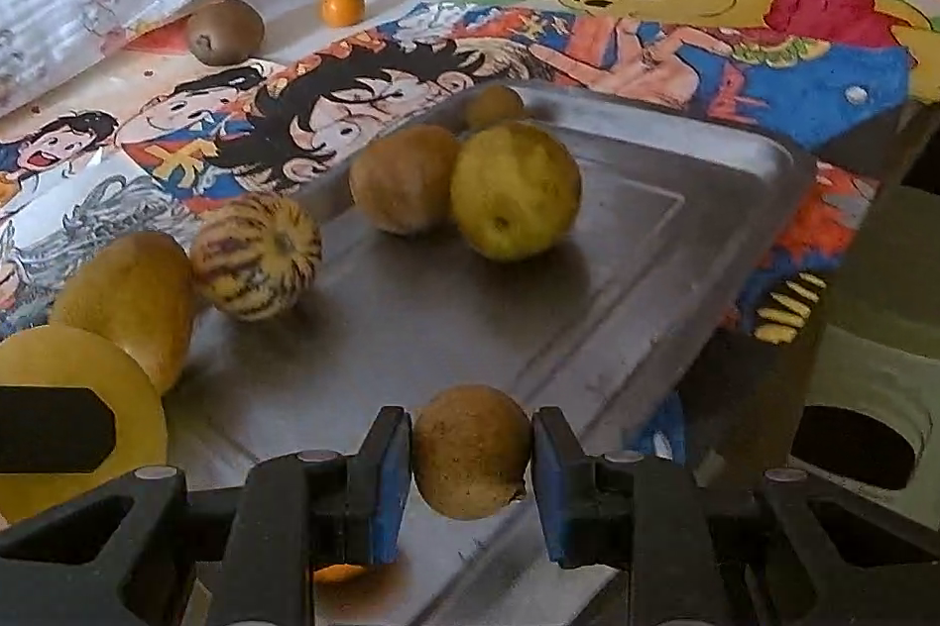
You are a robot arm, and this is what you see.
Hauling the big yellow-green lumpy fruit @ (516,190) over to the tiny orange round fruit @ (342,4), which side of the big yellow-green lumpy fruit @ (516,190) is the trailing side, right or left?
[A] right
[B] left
[A]
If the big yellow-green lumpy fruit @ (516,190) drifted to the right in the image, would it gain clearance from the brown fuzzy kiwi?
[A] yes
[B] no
[A]
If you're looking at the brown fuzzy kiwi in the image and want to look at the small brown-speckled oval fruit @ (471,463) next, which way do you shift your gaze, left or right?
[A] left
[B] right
[B]
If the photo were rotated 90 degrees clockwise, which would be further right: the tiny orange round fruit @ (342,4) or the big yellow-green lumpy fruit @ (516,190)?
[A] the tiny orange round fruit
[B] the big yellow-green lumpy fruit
[A]
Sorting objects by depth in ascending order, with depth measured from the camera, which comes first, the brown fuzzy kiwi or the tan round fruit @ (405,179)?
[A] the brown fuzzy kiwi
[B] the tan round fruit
[B]
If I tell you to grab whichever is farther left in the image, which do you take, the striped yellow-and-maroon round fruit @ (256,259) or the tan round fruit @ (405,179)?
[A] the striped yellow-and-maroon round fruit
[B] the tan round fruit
[A]
